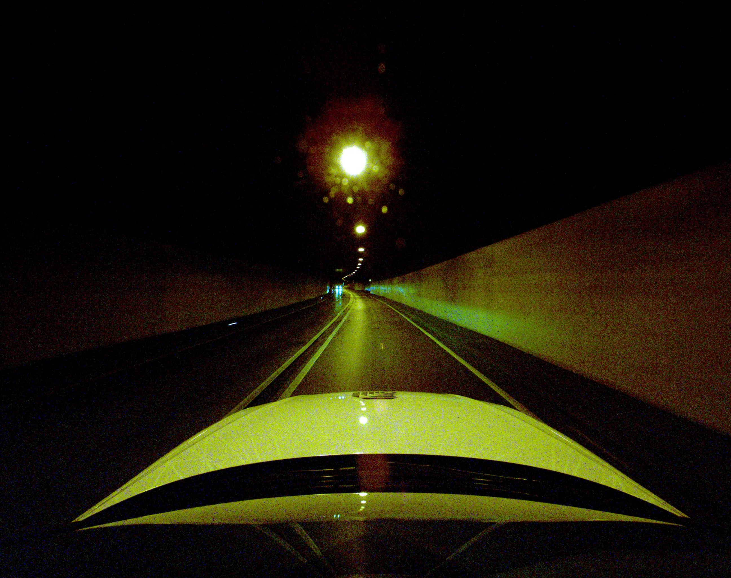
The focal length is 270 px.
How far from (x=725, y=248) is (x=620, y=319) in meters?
1.37

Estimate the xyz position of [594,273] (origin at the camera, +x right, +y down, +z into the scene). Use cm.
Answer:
(342, -21, 418)

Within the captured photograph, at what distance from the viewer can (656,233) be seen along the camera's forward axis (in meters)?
3.26

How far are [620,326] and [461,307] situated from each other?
6538 mm

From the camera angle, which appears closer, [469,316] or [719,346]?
[719,346]

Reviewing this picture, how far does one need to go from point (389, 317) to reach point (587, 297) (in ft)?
31.8

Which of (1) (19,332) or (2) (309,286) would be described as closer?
(1) (19,332)

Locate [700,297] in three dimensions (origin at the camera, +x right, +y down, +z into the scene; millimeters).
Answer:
(3426, 100, 2842)

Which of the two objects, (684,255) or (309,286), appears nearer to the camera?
(684,255)

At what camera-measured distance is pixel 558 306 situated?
196 inches

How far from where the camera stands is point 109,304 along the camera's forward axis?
21.1 ft

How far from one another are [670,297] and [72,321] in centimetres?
989

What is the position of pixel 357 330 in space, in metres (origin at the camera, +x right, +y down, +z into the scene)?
(-0.47, 1.55, 9.82)

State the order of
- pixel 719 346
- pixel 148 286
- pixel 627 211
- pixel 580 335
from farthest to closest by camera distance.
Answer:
pixel 148 286
pixel 580 335
pixel 627 211
pixel 719 346

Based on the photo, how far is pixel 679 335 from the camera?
9.91ft

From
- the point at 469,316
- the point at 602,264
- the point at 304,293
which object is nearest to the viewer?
the point at 602,264

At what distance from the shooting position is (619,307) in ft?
12.3

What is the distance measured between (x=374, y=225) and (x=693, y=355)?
41.1 ft

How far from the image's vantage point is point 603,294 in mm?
4026

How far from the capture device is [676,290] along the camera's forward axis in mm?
3051

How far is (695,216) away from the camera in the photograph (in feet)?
9.43

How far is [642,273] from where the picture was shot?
3.44 m

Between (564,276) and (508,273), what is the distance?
2004 millimetres
